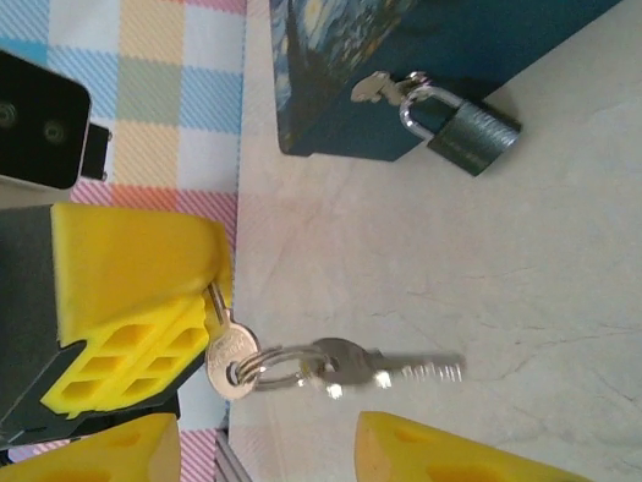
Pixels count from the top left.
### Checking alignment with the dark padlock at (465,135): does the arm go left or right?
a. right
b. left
a. right

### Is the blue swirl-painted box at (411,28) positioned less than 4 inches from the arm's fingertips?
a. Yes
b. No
b. No

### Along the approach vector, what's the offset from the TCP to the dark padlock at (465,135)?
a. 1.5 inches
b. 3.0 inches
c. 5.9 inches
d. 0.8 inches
c. 5.9 inches

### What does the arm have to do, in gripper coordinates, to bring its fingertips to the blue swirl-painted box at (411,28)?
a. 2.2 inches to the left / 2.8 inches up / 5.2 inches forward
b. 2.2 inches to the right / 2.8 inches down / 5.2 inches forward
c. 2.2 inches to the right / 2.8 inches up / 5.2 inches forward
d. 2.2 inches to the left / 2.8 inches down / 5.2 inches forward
c. 2.2 inches to the right / 2.8 inches up / 5.2 inches forward

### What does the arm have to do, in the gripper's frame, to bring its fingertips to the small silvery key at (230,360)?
0.3 inches to the left / 0.2 inches up / 0.7 inches forward

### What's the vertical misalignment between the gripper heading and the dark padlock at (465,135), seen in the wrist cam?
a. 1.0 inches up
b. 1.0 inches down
a. 1.0 inches up

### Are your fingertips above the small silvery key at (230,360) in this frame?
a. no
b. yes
a. no

